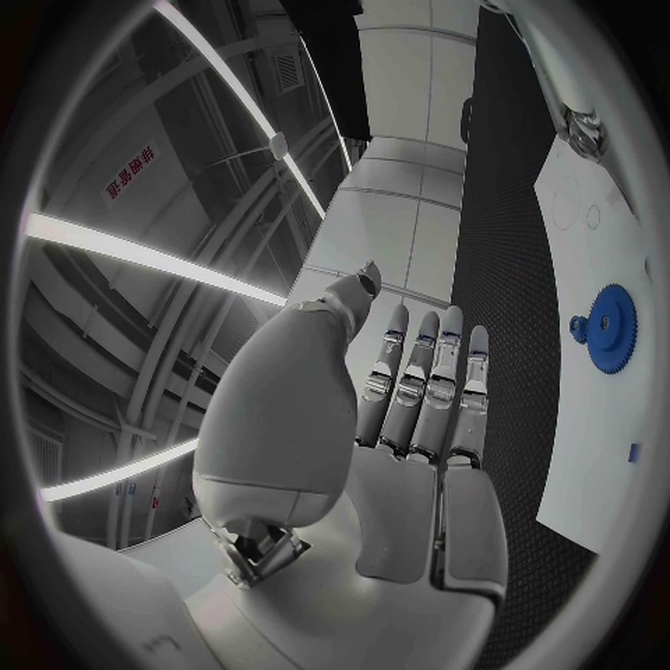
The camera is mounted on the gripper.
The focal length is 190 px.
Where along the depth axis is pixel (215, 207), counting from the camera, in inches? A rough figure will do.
roughly 81 in
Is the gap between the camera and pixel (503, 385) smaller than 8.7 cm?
no
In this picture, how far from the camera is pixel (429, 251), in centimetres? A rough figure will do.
roughly 136 cm
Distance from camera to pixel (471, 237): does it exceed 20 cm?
yes
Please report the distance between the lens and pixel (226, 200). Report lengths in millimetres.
roughly 2168 mm
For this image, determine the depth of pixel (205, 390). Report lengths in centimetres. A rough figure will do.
roughly 235 cm
